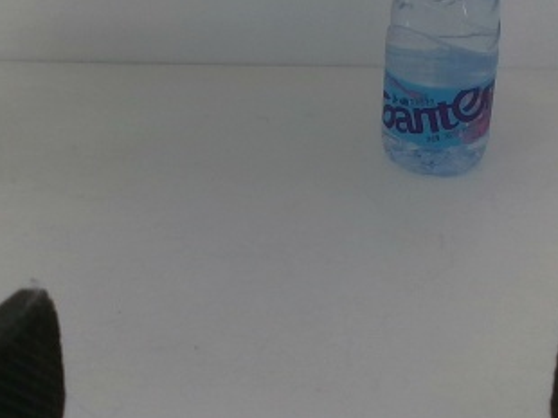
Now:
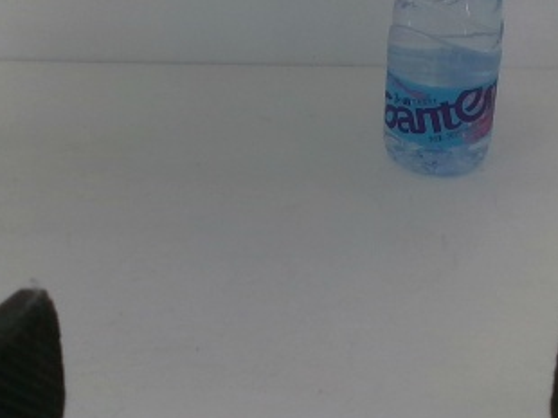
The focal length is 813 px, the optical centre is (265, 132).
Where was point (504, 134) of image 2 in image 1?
[502, 134]
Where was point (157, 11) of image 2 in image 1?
[156, 12]
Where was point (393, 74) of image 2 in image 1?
[391, 75]
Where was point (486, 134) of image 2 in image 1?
[484, 134]
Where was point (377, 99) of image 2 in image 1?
[375, 100]
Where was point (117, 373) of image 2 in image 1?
[117, 372]
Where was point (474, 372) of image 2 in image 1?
[472, 370]
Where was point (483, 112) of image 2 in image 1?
[480, 112]
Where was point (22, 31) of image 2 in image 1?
[21, 32]
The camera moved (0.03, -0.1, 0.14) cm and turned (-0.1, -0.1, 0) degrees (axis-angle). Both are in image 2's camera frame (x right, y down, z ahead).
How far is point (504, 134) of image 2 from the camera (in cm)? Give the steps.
Match in image 1: (502, 134)
Lens distortion: small
Without the rotation = (502, 134) rotated by (0.1, 0.1, 0) degrees = (504, 133)
Parallax in y = 133 - 134 = -1 px, too small to triangulate
Estimated depth ≈ 53.9 cm
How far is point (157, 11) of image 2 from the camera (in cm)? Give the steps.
Match in image 1: (156, 12)
Lens distortion: small
Without the rotation = (156, 12) rotated by (0.1, 0.1, 0) degrees = (157, 11)
Parallax in x = 157 - 157 = 0 px, too small to triangulate
Estimated depth ≈ 63.5 cm
